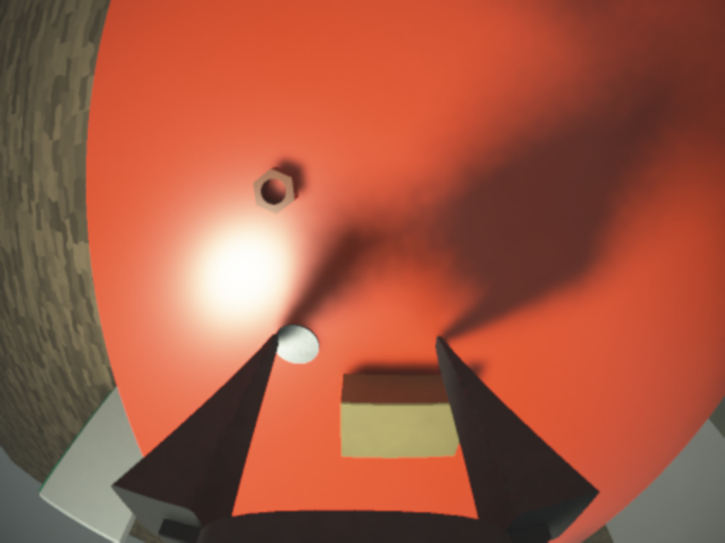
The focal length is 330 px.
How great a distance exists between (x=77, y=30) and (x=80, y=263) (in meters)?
0.969

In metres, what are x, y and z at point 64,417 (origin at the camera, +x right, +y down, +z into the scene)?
(-2.134, 1.049, 1.538)

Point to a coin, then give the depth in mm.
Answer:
[298, 344], 159 mm

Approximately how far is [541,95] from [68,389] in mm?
2421

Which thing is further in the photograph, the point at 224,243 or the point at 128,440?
the point at 128,440

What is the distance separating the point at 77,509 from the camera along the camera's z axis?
0.614m

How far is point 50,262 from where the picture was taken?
106.2 centimetres

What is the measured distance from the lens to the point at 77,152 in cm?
88.1

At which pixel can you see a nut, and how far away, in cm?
(264, 194), 12.8 cm

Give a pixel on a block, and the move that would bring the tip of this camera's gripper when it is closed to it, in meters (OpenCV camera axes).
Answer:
(395, 416), offset (0.019, 0.036, -0.008)

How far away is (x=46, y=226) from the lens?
99.6cm

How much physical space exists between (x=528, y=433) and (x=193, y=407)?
0.194 meters

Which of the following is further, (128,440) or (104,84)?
(128,440)

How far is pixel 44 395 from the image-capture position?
57.69 inches

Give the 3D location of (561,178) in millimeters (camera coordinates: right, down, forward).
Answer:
(89, -41, 126)

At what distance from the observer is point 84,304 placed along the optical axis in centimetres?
114.1

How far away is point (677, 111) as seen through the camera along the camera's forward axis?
10.6cm

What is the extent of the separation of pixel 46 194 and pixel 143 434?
1.462 m

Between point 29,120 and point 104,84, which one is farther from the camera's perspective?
point 29,120

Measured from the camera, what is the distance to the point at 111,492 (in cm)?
74.1
